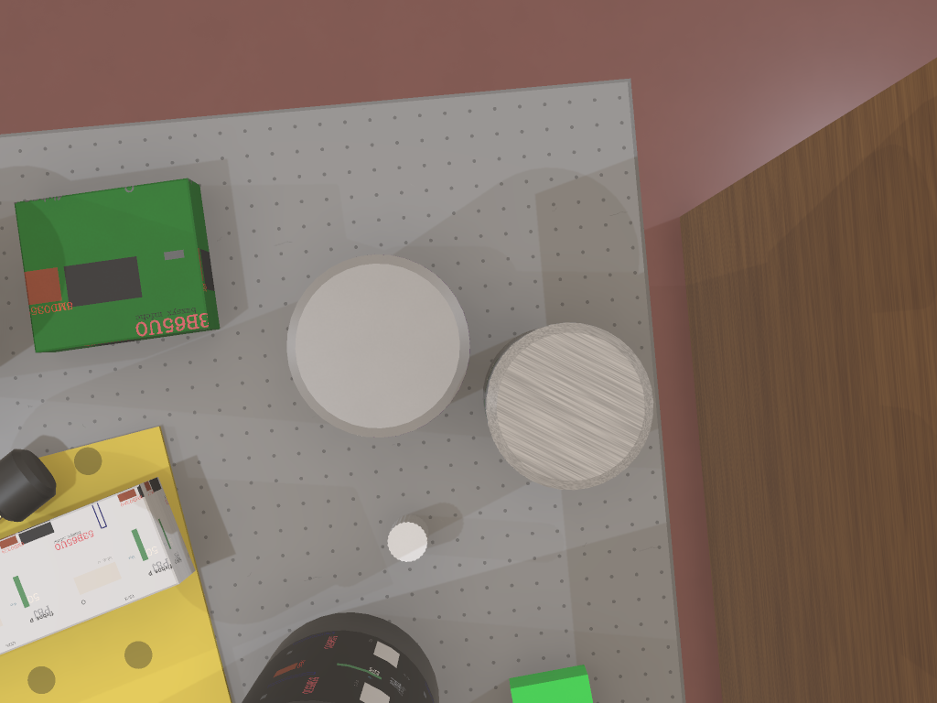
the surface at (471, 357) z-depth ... 62.1cm.
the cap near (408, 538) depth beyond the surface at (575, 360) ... 9.6cm.
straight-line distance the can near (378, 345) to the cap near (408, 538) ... 12.3cm.
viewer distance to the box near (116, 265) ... 59.3cm.
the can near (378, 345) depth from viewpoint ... 51.1cm.
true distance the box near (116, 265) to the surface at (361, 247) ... 11.6cm.
